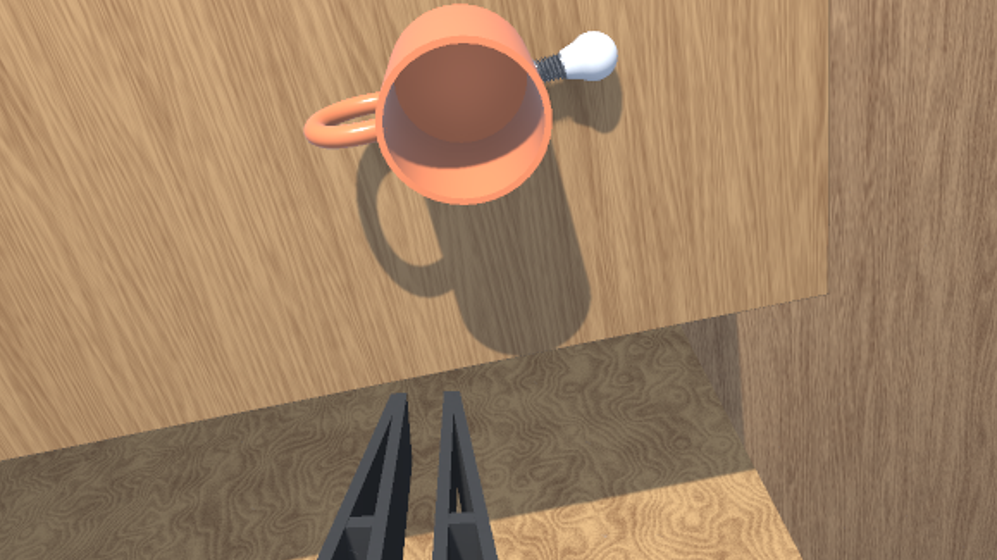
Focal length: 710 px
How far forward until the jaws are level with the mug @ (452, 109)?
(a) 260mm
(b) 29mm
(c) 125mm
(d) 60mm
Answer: (a) 260mm
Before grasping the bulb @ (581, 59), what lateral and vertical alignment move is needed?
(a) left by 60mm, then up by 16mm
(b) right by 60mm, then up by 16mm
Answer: (b) right by 60mm, then up by 16mm
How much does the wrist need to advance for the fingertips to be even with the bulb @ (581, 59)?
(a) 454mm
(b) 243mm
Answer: (b) 243mm
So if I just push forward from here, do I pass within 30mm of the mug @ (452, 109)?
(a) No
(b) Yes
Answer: (b) Yes
